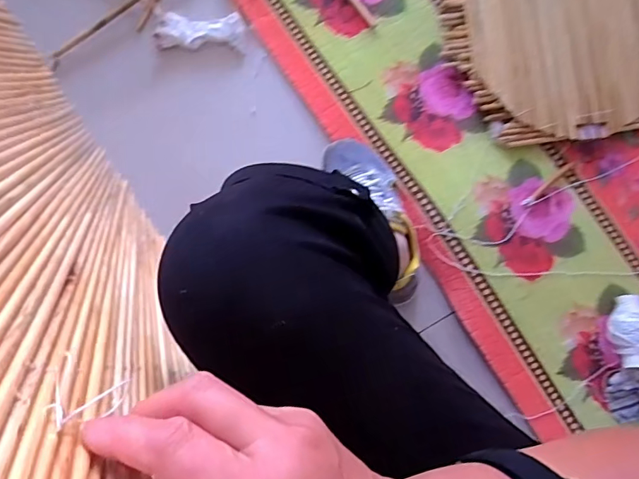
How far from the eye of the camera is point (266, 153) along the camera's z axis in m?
0.727

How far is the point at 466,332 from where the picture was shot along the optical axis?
0.673 meters

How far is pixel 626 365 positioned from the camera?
25.25 inches

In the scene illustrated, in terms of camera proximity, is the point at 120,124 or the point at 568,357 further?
the point at 120,124

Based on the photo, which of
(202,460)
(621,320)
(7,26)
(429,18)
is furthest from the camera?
(429,18)

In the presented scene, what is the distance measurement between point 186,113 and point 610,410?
2.545ft

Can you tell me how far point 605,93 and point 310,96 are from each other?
0.445 metres

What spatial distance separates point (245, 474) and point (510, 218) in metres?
0.610

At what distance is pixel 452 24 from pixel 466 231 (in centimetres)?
32.5

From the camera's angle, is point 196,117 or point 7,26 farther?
point 196,117

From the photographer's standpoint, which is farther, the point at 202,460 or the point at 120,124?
the point at 120,124

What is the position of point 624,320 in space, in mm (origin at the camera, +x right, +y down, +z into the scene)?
(424, 112, 630)

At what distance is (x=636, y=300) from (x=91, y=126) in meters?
0.848

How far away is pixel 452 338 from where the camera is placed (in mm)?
684

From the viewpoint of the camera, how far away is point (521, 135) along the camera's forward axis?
0.695 m

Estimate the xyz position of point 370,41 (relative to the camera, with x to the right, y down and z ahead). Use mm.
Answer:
(81, -311, 727)

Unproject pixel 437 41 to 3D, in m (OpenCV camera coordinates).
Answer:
(0.185, -0.310, 0.715)

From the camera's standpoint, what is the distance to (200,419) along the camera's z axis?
0.183 meters

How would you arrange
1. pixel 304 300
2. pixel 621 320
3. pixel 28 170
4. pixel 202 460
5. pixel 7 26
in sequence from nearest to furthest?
pixel 202 460 < pixel 304 300 < pixel 28 170 < pixel 7 26 < pixel 621 320

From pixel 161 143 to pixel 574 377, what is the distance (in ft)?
2.332

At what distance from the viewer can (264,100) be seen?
0.734 meters

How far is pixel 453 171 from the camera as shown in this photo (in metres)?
0.686

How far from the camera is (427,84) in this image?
71.5 centimetres
